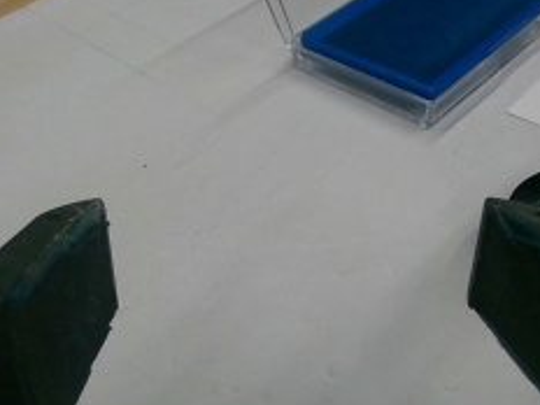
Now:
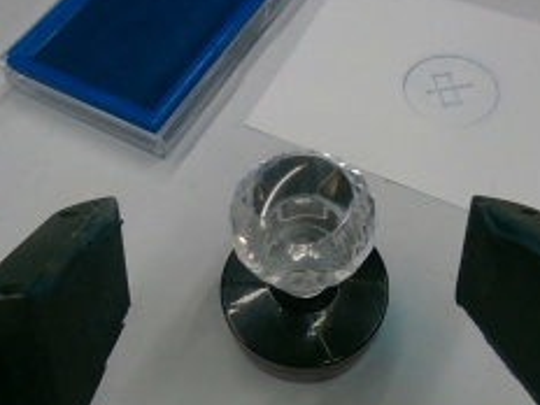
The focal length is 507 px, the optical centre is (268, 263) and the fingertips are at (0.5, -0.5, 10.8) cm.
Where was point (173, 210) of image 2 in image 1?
[435, 169]
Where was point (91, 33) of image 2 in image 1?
[374, 27]
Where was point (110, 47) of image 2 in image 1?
[390, 37]
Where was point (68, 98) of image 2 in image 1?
[350, 70]
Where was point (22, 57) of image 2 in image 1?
[312, 37]
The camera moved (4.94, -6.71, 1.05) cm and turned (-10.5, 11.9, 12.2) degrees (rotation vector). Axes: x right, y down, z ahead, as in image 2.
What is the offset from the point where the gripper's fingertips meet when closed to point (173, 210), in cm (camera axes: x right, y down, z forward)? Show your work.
Match in image 1: (435, 169)
Lens distortion: small
Corrected for the turn = (435, 169) rotated by (10.5, -11.9, -12.2) degrees = (297, 52)
Shift in y = 52 − 210 = -158 px
Pixels from centre = 52 − 263 = -211 px
Depth = (focal length × move down − pixels from centre × move ahead) / shift = (507 × (-6.71) − (-211) × 1.05) / (-158) = (-3401.97 − (-221.55)) / (-158) = -3180.42 / (-158) = 20.1 cm
Right of the camera = (x − centre x) × depth / focal length = (173 − 268) × 20.1 / 507 = -3.8 cm
Down from the camera = (y − centre y) × depth / focal length = (210 − 263) × 20.1 / 507 = -2.1 cm
Offset = (right, down, depth) − fingertips = (-3.8, -2.1, 20.1) − (0.5, -0.5, 10.8) = (-4.3, -1.6, 9.3) cm
If I closed now, would that point be between the fingertips? no
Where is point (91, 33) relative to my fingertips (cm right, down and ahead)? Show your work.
Match in image 1: (374, 27)
Lens distortion: small
Corrected for the turn = (374, 27) rotated by (10.5, -11.9, -12.2) degrees = (206, -102)
Shift in y = -102 − 33 = -135 px
Pixels from centre = -102 − 263 = -365 px
Depth = (focal length × move down − pixels from centre × move ahead) / shift = (507 × (-6.71) − (-365) × 1.05) / (-135) = (-3401.97 − (-383.25)) / (-135) = -3018.72 / (-135) = 22.4 cm
Right of the camera ≈ -7.9 cm
Down from the camera ≈ -10.3 cm
Offset = (right, down, depth) − fingertips = (-7.9, -10.3, 22.4) − (0.5, -0.5, 10.8) = (-8.4, -9.8, 11.6) cm
If I closed now, would that point be between the fingertips? no
